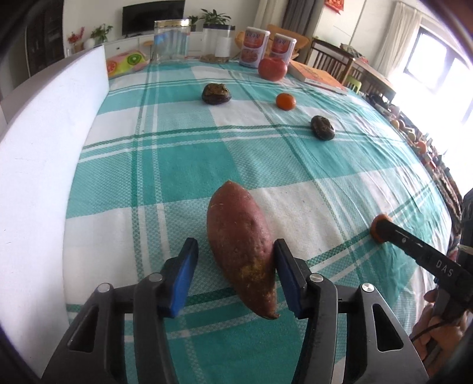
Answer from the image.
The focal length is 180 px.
1. From this photo, how wide is the sweet potato located at [240, 240], in centimetres?
3.8 centimeters.
2. Range to the red apple located at [271, 68], in centimetres?
33.6 centimeters.
